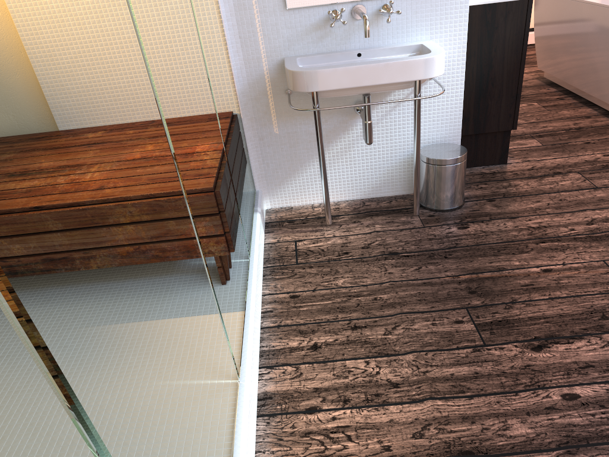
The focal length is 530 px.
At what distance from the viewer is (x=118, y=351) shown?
69 centimetres

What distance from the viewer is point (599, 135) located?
3.19 metres

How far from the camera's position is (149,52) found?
1.03 metres

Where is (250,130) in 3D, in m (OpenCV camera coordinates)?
(-0.26, -0.57, 2.53)

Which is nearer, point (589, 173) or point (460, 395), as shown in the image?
point (460, 395)

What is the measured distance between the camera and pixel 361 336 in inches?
72.7

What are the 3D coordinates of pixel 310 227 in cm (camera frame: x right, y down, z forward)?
(3, -11, 256)

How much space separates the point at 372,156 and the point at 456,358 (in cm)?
125

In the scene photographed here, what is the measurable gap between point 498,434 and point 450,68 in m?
1.65

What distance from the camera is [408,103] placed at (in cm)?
249

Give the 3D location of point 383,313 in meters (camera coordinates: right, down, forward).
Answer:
(0.29, 0.23, 1.94)

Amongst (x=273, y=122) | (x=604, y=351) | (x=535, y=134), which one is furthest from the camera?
(x=535, y=134)

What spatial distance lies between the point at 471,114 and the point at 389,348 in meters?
1.57

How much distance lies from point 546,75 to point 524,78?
0.20 metres

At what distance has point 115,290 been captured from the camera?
70 centimetres

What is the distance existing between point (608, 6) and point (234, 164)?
272 cm

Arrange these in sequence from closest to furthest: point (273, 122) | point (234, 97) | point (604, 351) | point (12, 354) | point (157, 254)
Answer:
1. point (12, 354)
2. point (157, 254)
3. point (604, 351)
4. point (234, 97)
5. point (273, 122)

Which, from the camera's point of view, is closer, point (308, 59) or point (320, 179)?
point (308, 59)

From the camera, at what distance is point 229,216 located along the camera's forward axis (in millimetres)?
1736

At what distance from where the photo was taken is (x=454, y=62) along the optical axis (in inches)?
94.4

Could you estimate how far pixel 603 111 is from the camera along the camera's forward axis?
11.6ft

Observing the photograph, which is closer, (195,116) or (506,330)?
(195,116)

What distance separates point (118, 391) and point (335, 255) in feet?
5.55
